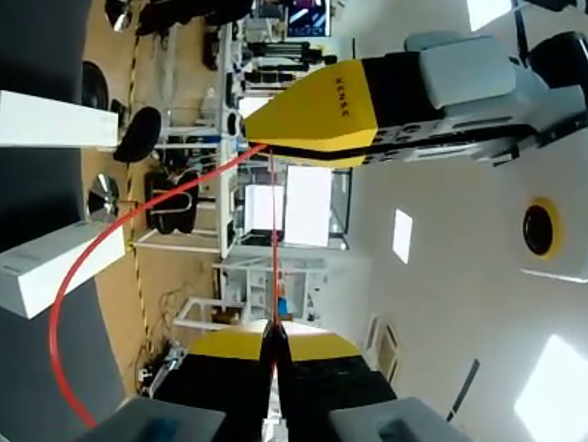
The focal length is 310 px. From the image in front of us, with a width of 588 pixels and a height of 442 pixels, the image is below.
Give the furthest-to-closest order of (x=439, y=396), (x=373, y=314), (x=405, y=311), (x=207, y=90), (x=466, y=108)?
(x=373, y=314) → (x=207, y=90) → (x=405, y=311) → (x=439, y=396) → (x=466, y=108)

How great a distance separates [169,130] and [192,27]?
1.956 meters

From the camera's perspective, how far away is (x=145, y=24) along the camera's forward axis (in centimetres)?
133.4

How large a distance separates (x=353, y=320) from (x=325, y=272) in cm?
114.1

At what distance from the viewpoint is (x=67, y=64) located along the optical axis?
0.415 meters

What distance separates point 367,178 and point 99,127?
5.449m

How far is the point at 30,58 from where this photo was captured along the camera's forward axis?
1.034 ft

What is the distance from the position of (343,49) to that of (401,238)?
3891 millimetres

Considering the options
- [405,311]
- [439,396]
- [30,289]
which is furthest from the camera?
[405,311]

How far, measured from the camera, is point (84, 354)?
527 mm

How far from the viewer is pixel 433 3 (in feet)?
8.095

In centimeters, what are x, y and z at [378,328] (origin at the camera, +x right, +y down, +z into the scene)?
(129.7, 165.8, 444.0)

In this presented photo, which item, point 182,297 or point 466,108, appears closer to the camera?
point 466,108

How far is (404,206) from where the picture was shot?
382.7 cm

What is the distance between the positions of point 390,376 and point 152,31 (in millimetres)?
4437

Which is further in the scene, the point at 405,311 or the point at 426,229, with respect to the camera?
the point at 405,311

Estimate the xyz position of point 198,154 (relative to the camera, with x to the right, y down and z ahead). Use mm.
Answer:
(-1041, -718, 3240)

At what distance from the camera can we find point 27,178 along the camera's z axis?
14.50 inches

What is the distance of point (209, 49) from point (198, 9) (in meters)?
2.453

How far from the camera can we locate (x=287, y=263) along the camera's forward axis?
5092 millimetres

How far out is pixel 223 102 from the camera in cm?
183.3

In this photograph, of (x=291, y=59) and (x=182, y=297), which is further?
(x=291, y=59)

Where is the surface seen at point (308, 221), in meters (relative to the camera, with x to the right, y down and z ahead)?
(0.108, 0.001, 2.401)
